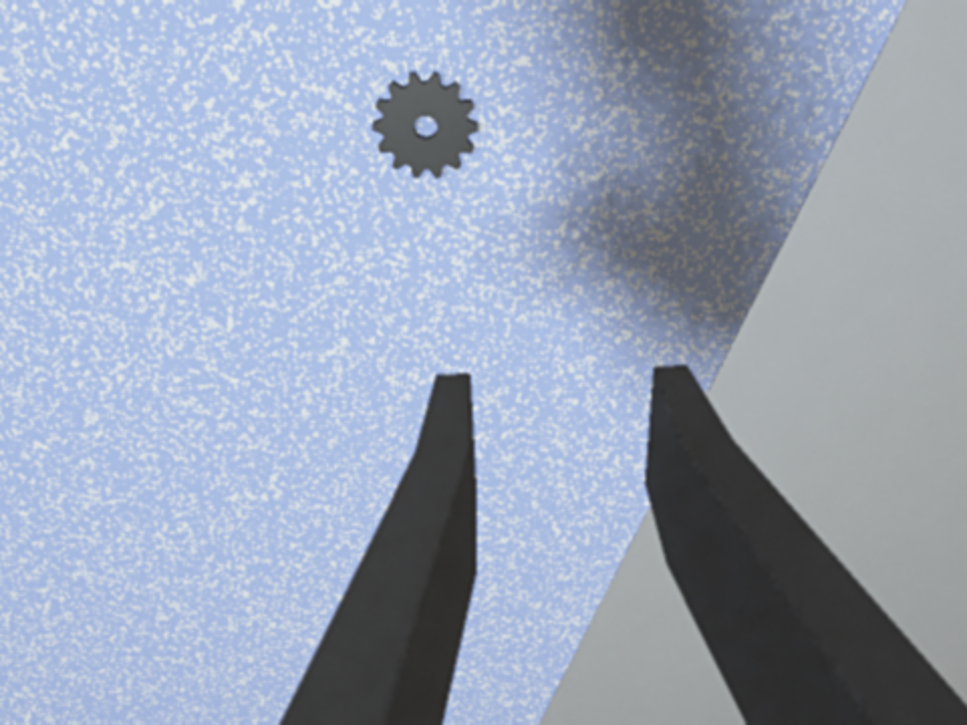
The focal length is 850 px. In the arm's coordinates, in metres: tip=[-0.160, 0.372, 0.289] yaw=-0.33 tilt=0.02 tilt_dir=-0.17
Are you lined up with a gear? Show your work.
Gear: at (426, 105)
Going straight down, the gripper lands at: (495, 63)
Offset right in the image ≈ -0.032 m
Offset up in the image ≈ -0.015 m
Image right, in the arm's axes = (cos(yaw), sin(yaw)) = (cos(-0.33), sin(-0.33)) = (0.946, -0.324)
Image up, in the arm's axes = (-sin(yaw), cos(yaw)) = (0.324, 0.946)
Move = offset right × image right + offset up × image up = -0.032 × (0.946, -0.324) + (-0.015) × (0.324, 0.946) = (-0.035, -0.004) m
Goal = tip + move = (-0.160, 0.372) + (-0.035, -0.004) = (-0.195, 0.368) m
Distance to move = √((-0.035)² + (-0.004)²) = 0.035 m
Lined up (within 0.02 m)? 0.035 ≥ 0.02, so no
